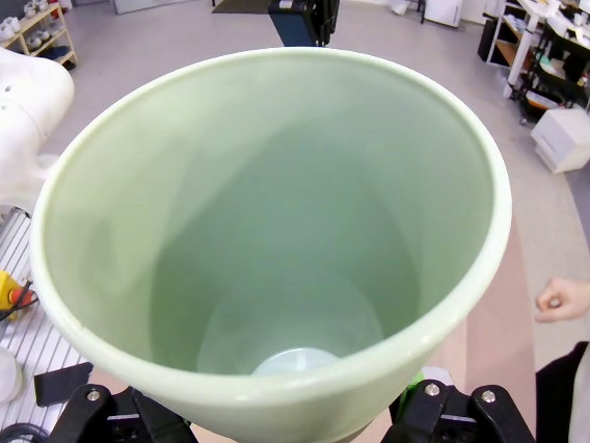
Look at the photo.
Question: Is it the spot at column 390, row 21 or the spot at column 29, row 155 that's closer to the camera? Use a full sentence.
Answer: For the spot at column 390, row 21 versus the spot at column 29, row 155, closer to the camera is the spot at column 29, row 155.

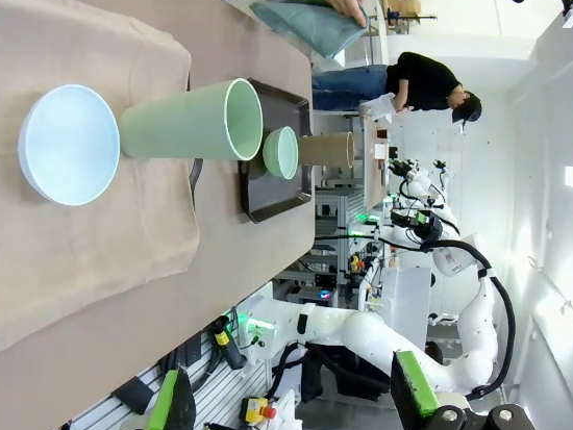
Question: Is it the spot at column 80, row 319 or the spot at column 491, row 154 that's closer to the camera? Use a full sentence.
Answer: For the spot at column 80, row 319 versus the spot at column 491, row 154, closer to the camera is the spot at column 80, row 319.

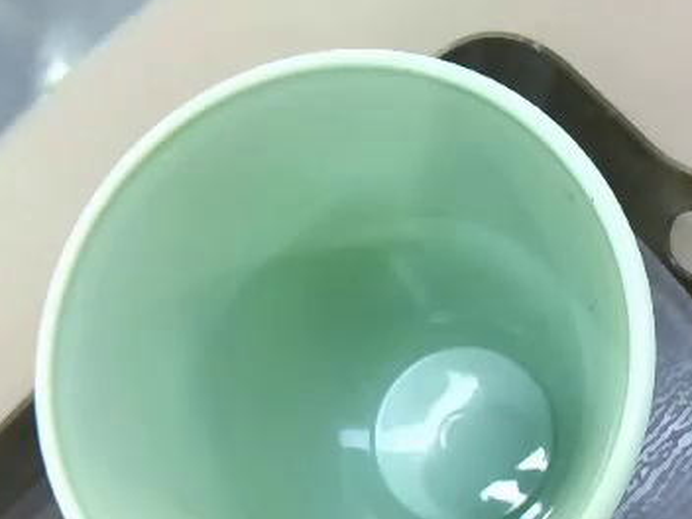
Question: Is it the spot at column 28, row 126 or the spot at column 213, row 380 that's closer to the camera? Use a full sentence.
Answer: For the spot at column 28, row 126 versus the spot at column 213, row 380, closer to the camera is the spot at column 213, row 380.

